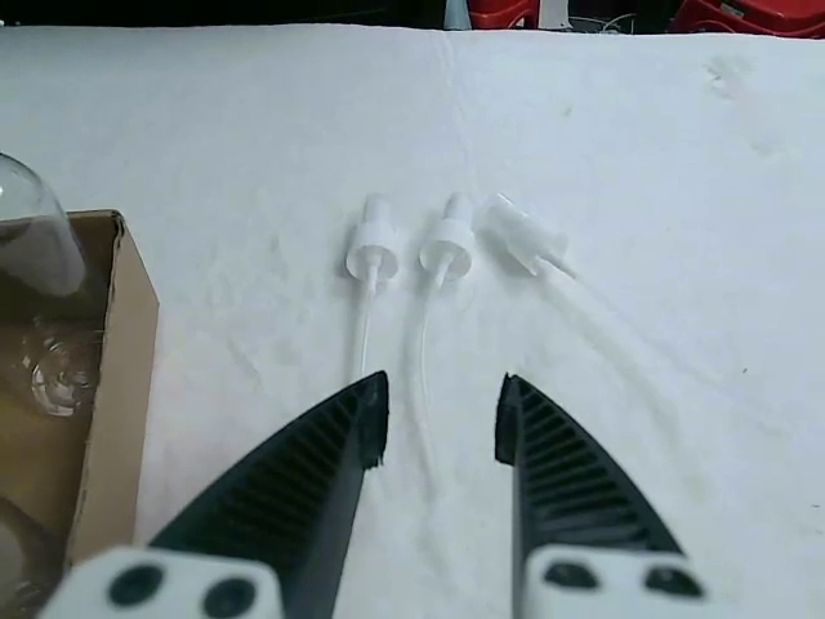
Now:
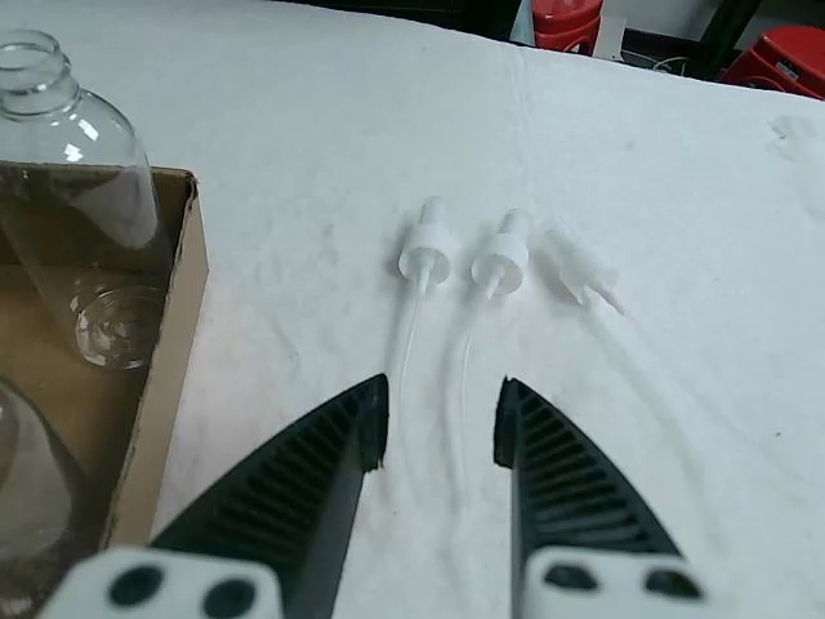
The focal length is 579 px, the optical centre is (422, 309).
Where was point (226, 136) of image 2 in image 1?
[161, 169]
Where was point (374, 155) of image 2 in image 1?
[312, 163]
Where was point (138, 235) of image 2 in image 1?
[67, 282]
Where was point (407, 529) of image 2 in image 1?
[385, 523]
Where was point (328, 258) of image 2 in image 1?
[276, 272]
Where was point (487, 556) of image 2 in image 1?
[467, 536]
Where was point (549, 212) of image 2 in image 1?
[493, 190]
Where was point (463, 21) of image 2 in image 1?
[393, 16]
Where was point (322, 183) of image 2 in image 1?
[263, 200]
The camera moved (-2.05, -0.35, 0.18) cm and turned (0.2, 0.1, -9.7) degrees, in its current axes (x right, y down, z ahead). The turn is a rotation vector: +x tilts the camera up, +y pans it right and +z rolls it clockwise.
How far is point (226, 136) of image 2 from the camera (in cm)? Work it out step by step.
Match in image 1: (161, 169)
Lens distortion: small
Corrected for the turn = (161, 169) rotated by (-0.2, -0.1, 9.7) degrees = (187, 129)
Shift in x = 187 − 226 = -39 px
Pixels from centre = 187 − 422 = -235 px
Depth = (focal length × move right − pixels from centre × move ahead) / shift = (579 × (-2.05) − (-235) × 0.18) / (-39) = (-1186.95 − (-42.3)) / (-39) = -1144.65 / (-39) = 29.4 cm
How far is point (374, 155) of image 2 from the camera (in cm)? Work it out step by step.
Match in image 1: (312, 163)
Lens distortion: small
Corrected for the turn = (312, 163) rotated by (-0.2, -0.1, 9.7) degrees = (337, 149)
Shift in x = 337 − 374 = -37 px
Pixels from centre = 337 − 422 = -85 px
Depth = (focal length × move right − pixels from centre × move ahead) / shift = (579 × (-2.05) − (-85) × 0.18) / (-37) = (-1186.95 − (-15.3)) / (-37) = -1171.65 / (-37) = 31.7 cm
